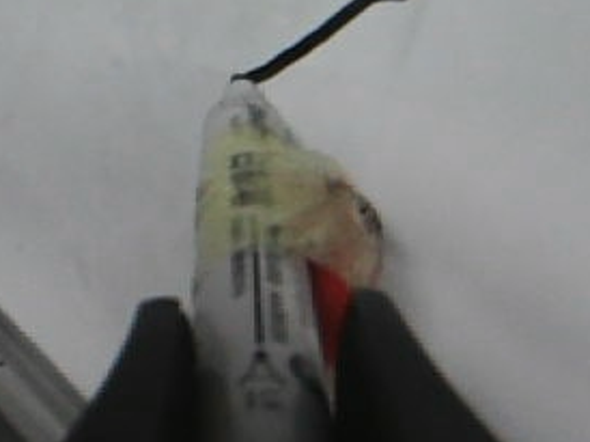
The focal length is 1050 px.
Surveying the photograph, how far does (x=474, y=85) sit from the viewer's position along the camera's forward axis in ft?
0.607

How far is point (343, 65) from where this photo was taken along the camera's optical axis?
0.197 m

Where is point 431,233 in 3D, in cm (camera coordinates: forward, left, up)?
(19.3, -2.5, -0.2)

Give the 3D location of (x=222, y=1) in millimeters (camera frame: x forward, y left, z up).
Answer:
(209, 15, 44)

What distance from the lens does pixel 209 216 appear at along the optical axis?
142 millimetres

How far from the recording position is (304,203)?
143 millimetres

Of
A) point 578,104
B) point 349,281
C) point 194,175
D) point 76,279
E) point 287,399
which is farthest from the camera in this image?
point 76,279

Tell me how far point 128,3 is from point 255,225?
0.103 metres

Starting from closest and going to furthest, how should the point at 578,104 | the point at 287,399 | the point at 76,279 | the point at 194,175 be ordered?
the point at 287,399 → the point at 578,104 → the point at 194,175 → the point at 76,279

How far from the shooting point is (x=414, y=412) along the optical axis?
0.298 ft

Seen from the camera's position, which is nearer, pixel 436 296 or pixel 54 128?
pixel 436 296

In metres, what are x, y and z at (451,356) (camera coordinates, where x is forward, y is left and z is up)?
(0.195, -0.028, -0.024)

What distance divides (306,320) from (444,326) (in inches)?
3.19

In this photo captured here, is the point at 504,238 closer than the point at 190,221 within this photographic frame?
Yes

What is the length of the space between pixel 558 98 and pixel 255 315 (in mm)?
86

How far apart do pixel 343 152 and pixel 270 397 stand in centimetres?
10.2

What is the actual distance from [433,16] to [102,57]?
77 mm

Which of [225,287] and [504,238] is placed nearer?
[225,287]

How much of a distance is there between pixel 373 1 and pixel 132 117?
0.060m

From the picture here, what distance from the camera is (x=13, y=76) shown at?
0.783 ft

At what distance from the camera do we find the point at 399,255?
0.648 feet

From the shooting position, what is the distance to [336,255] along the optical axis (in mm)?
142

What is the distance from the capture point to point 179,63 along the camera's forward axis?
21.6 cm
